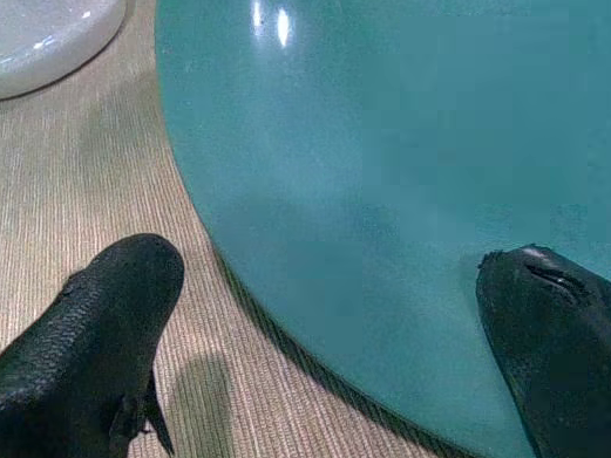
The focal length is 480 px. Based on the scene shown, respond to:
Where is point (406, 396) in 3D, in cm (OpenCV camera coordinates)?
(1.9, 3.1, 9.0)

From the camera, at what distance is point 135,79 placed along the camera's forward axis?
0.667 ft

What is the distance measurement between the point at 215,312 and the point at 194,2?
9.6 centimetres

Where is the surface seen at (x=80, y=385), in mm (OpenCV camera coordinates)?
(-30, 21, 63)

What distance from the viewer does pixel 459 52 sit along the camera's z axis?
5.10 inches

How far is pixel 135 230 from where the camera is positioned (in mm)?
147

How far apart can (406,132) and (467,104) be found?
0.017m

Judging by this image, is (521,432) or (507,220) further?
(507,220)

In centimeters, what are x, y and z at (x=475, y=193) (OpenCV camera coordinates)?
(4.1, -0.8, 11.7)

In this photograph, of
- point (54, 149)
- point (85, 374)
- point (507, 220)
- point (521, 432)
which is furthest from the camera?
point (54, 149)

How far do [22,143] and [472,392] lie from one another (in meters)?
0.194

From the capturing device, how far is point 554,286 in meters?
0.081

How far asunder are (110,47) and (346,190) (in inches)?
6.59

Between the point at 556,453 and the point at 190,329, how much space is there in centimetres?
8.2

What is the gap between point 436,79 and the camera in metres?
0.129

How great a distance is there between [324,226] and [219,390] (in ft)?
0.148

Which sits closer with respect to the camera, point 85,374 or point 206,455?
point 85,374

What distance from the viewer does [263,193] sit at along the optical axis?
11.9 cm

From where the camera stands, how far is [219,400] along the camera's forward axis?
0.108 meters

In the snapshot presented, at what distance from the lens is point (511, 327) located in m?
0.091

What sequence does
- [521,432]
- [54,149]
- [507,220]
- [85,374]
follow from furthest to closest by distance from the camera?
[54,149] → [507,220] → [521,432] → [85,374]

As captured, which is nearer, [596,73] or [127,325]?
[127,325]

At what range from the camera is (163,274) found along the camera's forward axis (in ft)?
0.308
